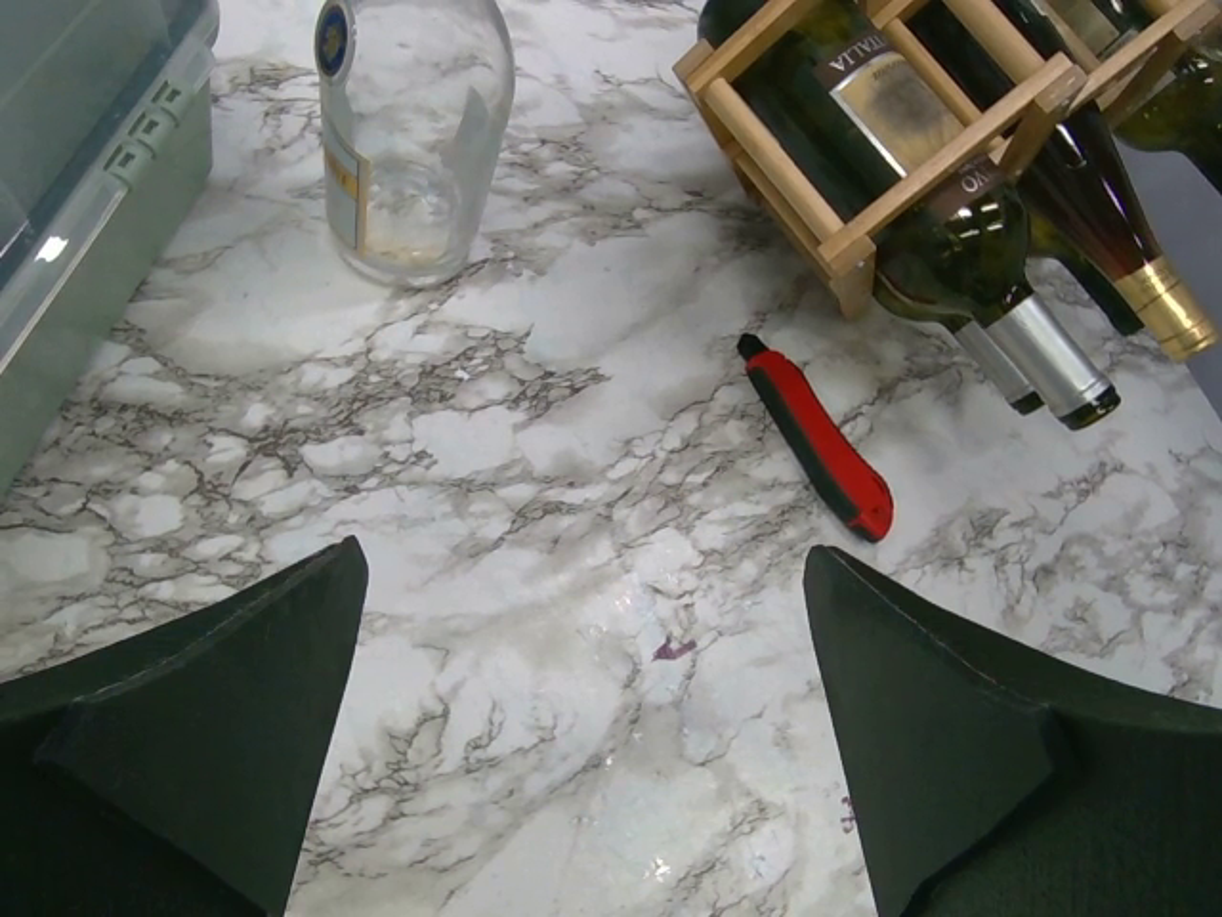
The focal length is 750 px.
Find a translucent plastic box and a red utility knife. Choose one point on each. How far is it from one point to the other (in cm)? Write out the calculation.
Translucent plastic box: at (104, 77), depth ≈ 29.4 cm
Red utility knife: at (854, 491), depth ≈ 47.4 cm
Difference in the image plane ≈ 39.3 cm
Depth difference = 47.4 - 29.4 = 18.0 cm
Distance = √(difference in the image plane² + depth difference²) = √(39.3² + 18.0²) = 43.2 cm
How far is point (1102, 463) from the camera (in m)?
0.591
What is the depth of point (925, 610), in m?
0.107
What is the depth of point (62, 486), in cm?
35.1
